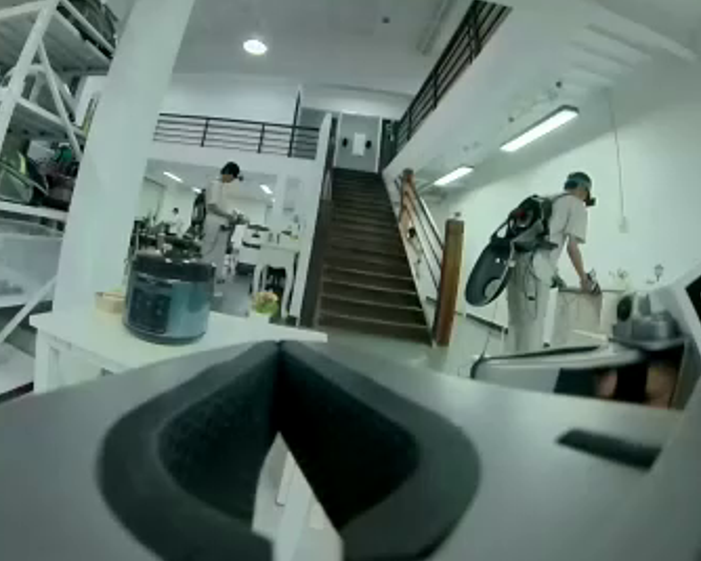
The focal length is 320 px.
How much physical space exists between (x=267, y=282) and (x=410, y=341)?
2.234 meters

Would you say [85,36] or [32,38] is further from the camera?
[85,36]

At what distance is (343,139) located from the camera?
24.890 feet

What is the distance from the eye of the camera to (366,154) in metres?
7.692

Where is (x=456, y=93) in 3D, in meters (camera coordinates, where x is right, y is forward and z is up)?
(1.314, 3.211, 2.035)

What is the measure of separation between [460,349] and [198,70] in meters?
8.013

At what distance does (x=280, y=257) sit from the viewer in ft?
10.869

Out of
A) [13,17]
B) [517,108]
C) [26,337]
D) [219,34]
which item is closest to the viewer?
[13,17]

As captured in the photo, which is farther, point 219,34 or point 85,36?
point 219,34

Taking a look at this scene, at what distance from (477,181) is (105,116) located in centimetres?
543.3

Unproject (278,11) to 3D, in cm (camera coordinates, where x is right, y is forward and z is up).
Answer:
(-120.9, 461.9, 523.4)

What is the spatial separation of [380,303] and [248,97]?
6.137 meters

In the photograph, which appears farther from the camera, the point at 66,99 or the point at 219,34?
the point at 219,34

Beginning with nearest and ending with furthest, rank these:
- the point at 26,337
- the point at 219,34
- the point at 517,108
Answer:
the point at 26,337 < the point at 517,108 < the point at 219,34

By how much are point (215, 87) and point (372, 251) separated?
231.07 inches

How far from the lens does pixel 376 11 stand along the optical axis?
15.229 ft

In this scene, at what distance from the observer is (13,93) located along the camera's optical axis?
57.6 centimetres

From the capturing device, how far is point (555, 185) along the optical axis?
134.07 inches

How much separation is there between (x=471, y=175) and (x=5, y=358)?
6.295 metres

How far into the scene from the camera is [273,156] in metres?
6.765

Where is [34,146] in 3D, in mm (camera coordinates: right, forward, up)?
(-5966, 3734, 2196)

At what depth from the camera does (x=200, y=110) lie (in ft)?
20.684

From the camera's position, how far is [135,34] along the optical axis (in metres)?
0.981
